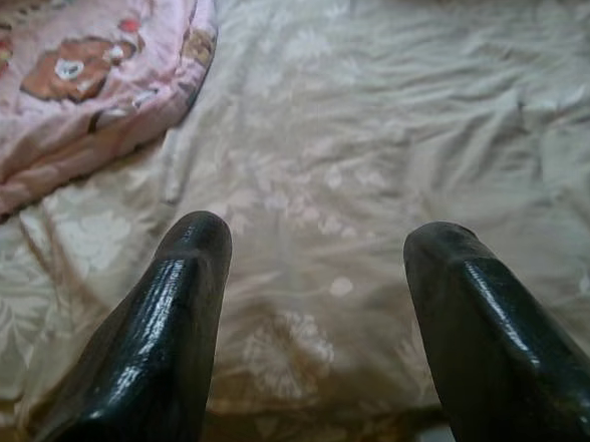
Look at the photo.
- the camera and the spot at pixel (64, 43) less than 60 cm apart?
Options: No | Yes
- No
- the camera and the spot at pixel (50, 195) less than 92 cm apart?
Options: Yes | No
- Yes
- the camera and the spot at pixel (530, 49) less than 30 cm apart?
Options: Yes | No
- No
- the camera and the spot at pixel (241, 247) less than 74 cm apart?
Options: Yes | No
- Yes
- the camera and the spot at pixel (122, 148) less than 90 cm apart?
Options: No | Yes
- Yes
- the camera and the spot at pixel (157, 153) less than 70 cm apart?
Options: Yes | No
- Yes
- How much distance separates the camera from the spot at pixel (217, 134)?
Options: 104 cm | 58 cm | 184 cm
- 58 cm
